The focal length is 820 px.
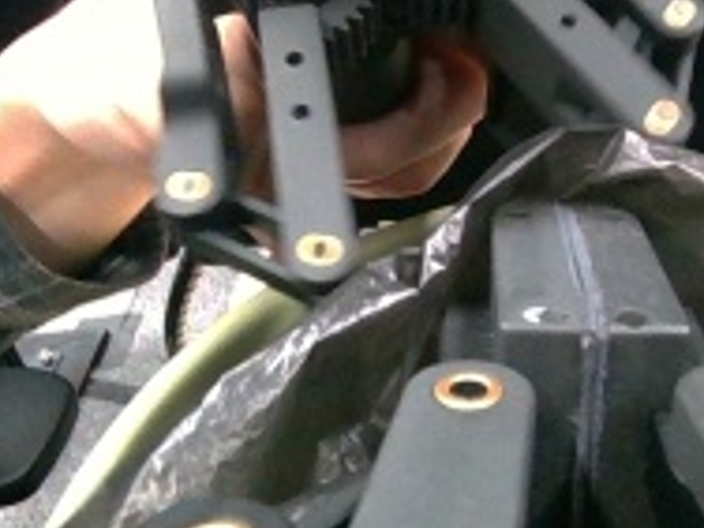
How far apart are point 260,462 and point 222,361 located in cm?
10.1

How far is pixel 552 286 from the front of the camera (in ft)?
0.276

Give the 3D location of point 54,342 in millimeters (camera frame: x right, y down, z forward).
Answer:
(-531, 138, 1594)

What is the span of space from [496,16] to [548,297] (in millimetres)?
87

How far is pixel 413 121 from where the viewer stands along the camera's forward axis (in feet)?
0.678

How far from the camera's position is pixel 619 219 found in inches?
4.11

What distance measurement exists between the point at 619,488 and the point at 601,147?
50 mm

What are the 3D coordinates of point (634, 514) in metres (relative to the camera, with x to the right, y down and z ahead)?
(0.028, 0.025, 0.078)

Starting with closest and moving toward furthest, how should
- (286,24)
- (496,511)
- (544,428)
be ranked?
(496,511) → (544,428) → (286,24)

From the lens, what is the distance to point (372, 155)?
0.210 m

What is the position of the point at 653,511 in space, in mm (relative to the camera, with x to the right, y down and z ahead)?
(29, 24, 78)

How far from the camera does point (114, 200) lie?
272mm

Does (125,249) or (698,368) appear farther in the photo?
(125,249)

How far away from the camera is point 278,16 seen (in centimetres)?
15.5

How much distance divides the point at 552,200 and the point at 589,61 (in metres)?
0.030

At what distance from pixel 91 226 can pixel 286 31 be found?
0.494 ft

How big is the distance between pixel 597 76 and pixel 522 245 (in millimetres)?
50

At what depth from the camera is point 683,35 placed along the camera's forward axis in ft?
0.474

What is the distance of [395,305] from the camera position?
9.6 cm

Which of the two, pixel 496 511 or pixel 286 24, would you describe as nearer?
pixel 496 511

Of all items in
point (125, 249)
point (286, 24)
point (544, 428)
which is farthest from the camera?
point (125, 249)

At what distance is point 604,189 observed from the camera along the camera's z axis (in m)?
0.112
